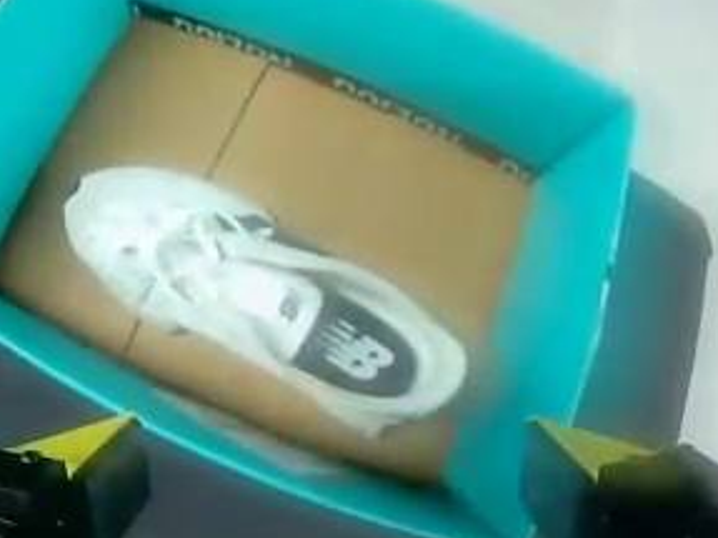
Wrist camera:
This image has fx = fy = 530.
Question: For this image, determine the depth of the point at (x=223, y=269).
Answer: It's roughly 30.6 cm from the lens.

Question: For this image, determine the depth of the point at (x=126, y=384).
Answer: It's roughly 29.9 cm from the lens.

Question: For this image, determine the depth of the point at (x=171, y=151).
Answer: It's roughly 39.9 cm from the lens.

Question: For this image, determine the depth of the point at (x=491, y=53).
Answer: It's roughly 31.5 cm from the lens.

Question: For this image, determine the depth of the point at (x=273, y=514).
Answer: It's roughly 36.4 cm from the lens.

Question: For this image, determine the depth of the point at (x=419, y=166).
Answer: It's roughly 42.9 cm from the lens.

